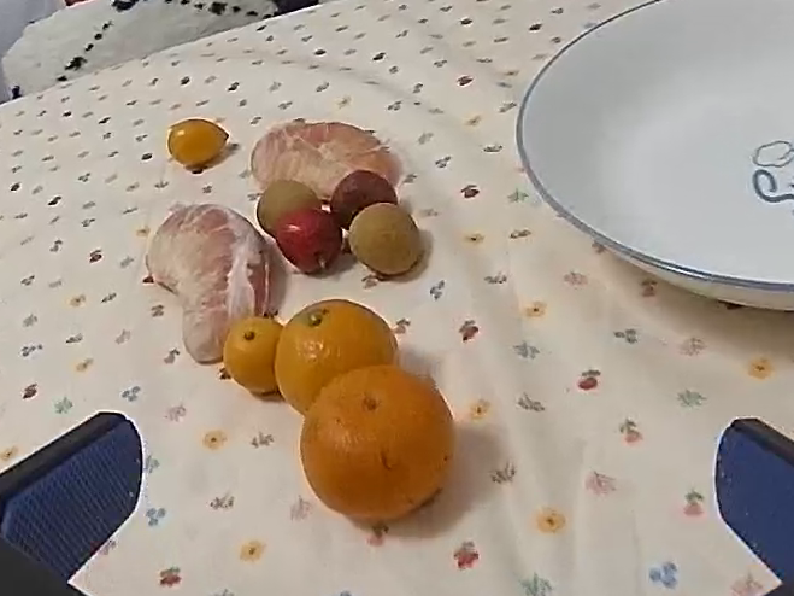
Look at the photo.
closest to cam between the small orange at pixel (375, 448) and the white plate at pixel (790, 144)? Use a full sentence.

From the camera's viewpoint, the closer of the small orange at pixel (375, 448) and the white plate at pixel (790, 144) is the small orange.

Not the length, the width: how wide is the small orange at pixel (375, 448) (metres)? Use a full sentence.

The real width of the small orange at pixel (375, 448) is roughly 0.041 metres.

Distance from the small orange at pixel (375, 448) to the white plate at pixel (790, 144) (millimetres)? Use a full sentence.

Going straight from the white plate at pixel (790, 144) to the small orange at pixel (375, 448) covers 206 millimetres.

